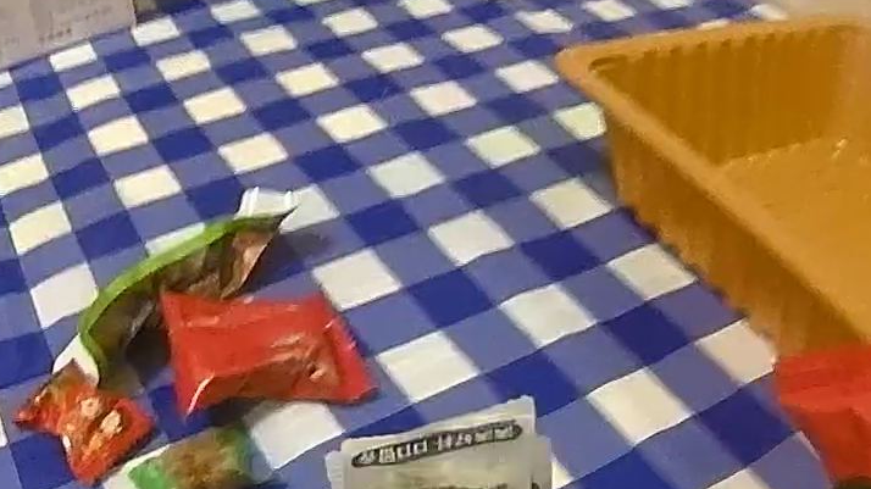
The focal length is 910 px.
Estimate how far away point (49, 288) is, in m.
0.35
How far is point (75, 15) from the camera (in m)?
0.50
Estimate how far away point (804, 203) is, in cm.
41.9
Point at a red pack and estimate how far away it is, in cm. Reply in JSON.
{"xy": [227, 346], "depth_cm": 29.6}
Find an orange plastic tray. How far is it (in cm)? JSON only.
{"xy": [830, 181], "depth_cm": 43.3}
